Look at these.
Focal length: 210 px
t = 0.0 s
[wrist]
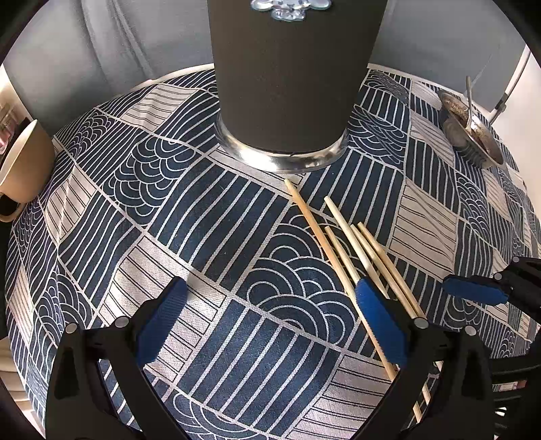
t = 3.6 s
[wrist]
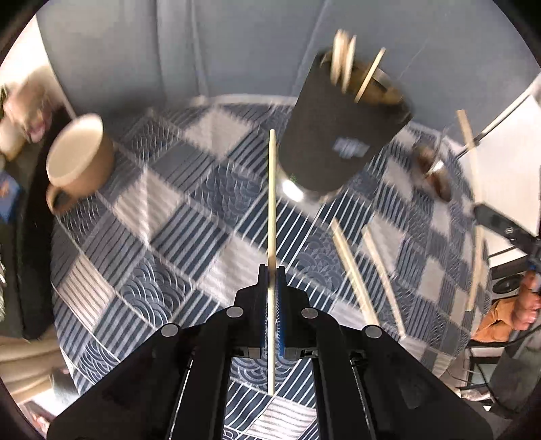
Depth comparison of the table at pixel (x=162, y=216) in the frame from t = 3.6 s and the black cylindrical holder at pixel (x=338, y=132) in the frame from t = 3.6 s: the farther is the table.
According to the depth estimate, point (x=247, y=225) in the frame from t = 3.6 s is 238 millimeters from the camera.
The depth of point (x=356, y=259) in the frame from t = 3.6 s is 254 millimeters.
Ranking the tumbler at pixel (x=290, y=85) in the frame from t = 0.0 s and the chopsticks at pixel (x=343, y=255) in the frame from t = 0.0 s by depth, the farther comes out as the chopsticks.
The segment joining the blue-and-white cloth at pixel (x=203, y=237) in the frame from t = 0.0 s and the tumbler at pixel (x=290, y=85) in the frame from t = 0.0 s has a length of 99 millimeters.
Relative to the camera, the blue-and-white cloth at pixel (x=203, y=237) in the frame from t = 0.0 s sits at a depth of 121 millimeters.
